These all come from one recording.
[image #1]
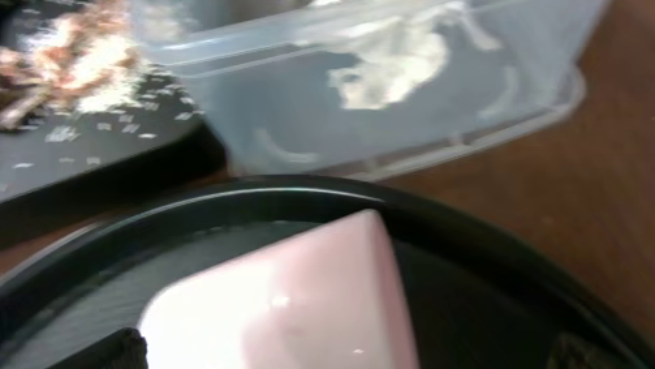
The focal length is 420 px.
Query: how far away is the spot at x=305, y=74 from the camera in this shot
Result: 158 mm
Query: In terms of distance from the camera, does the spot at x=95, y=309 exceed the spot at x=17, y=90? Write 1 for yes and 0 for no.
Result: 0
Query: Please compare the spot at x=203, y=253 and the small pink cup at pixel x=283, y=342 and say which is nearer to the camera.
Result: the small pink cup at pixel x=283, y=342
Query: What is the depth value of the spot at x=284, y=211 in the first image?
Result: 212 mm
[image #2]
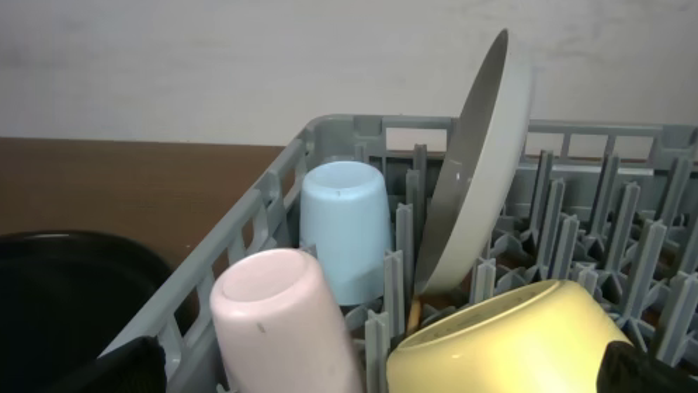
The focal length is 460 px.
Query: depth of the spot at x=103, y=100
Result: 699 mm
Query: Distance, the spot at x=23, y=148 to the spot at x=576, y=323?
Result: 810 mm
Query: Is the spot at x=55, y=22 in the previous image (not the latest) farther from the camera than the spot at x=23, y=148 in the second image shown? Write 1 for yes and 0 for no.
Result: 0
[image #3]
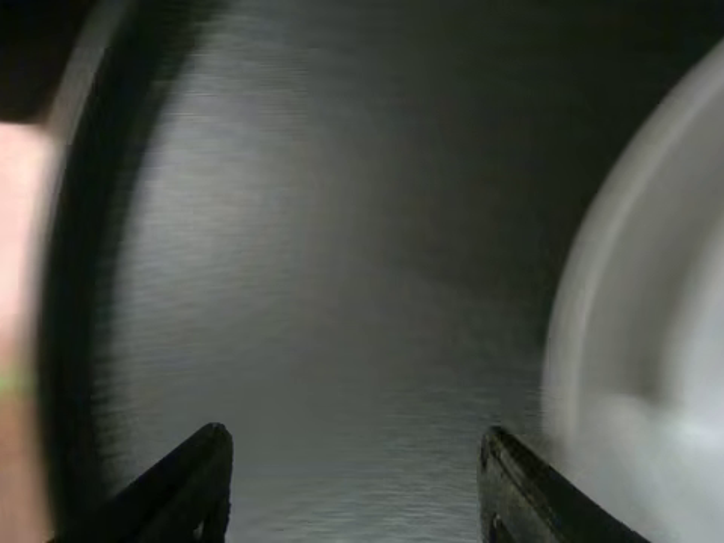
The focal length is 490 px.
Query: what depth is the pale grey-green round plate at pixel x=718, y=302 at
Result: 106 mm
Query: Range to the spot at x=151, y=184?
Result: 172 mm
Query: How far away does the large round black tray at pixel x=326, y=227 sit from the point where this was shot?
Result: 146 mm
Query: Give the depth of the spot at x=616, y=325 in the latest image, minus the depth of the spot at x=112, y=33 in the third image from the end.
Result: -198 mm
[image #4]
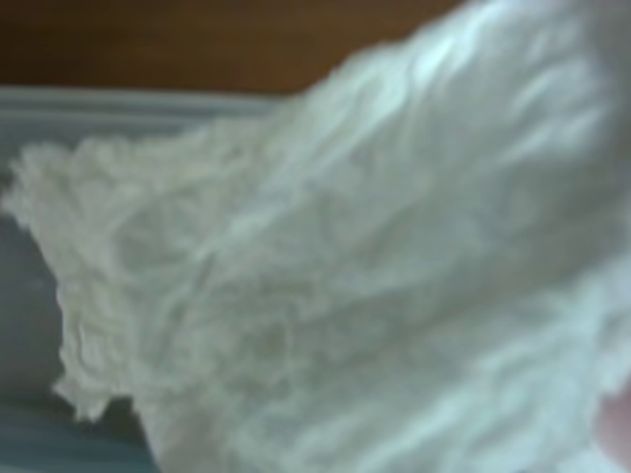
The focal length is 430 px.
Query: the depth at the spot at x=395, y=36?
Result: 331 mm
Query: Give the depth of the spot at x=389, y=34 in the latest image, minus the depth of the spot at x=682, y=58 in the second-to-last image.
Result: 219 mm
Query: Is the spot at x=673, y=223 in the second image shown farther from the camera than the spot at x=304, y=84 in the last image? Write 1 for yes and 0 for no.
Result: 1
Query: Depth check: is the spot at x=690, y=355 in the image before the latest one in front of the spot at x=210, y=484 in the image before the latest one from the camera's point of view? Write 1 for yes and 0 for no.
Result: 0
